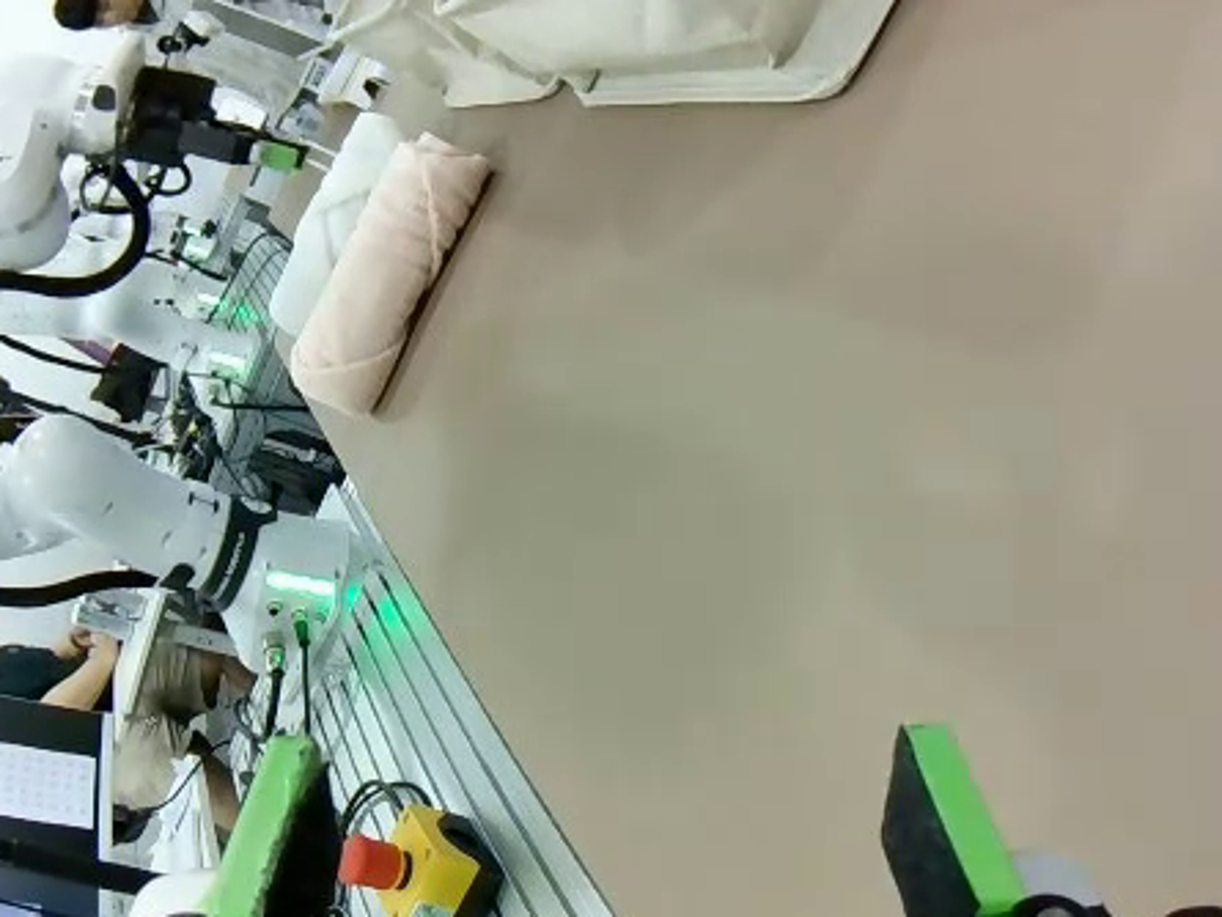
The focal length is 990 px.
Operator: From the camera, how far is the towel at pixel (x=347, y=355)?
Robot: roughly 71.1 cm
